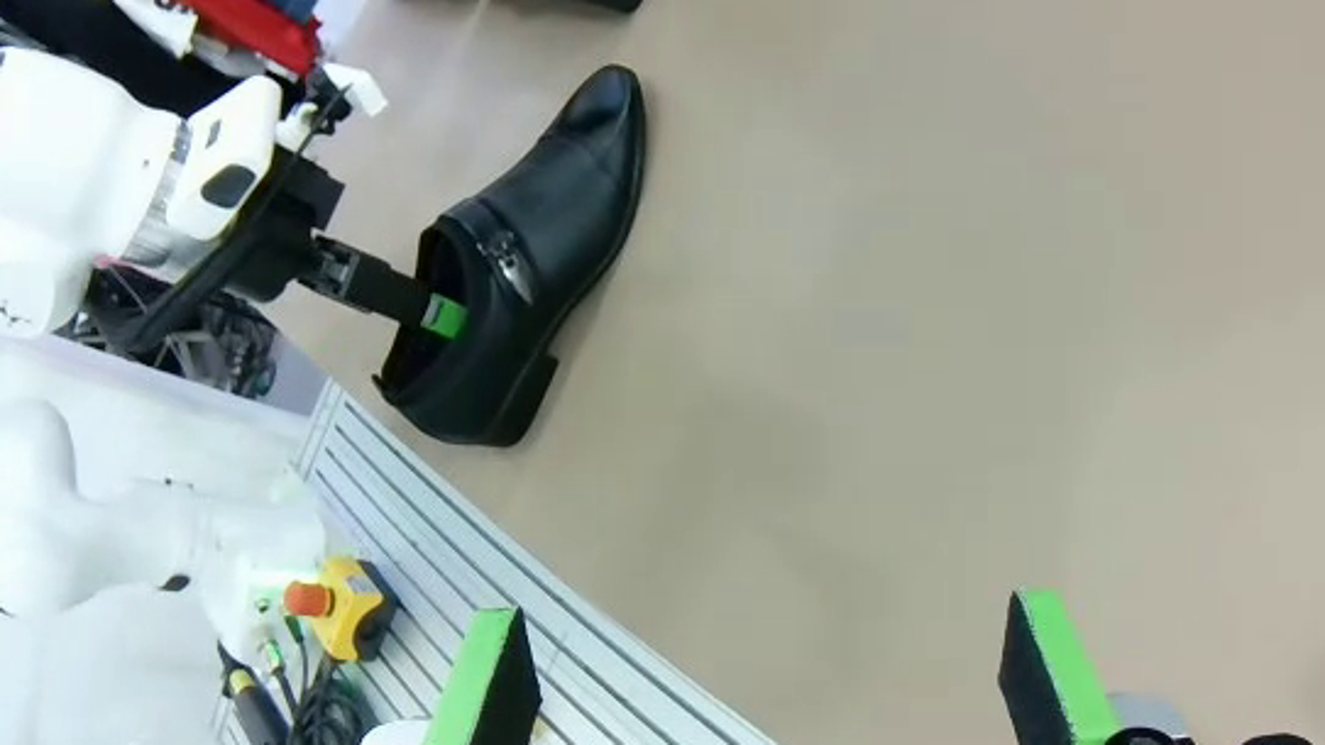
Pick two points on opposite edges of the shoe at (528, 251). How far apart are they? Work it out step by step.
True size ≈ 10.3 cm
Endpoints: (449, 210), (592, 285)
Size in the image = sqrt((592 - 449)^2 + (285 - 210)^2) = 161 px
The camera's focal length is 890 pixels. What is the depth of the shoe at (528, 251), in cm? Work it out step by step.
Depth = focal length * true size / size in the image = 890 * 10.3 / 161 = 56.9 cm
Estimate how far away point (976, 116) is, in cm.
45.2
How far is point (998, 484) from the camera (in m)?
0.40
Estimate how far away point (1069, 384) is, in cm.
38.8
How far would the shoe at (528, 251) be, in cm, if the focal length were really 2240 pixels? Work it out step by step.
Depth = focal length * true size / size in the image = 2240 * 10.3 / 161 = 143.3 cm
